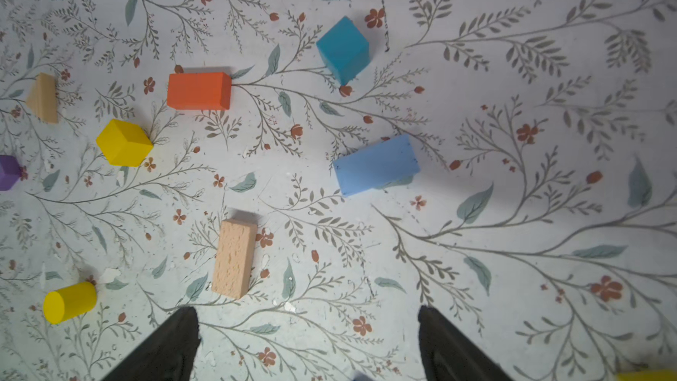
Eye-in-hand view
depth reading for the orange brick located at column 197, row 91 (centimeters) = 23.9
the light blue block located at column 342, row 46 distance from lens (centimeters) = 19.2
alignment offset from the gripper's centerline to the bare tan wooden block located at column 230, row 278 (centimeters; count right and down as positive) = [-6.5, +8.5]
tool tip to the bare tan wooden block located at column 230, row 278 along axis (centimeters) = 9.8
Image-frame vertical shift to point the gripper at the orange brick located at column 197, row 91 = up
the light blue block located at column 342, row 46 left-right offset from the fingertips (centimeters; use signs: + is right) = +2.8
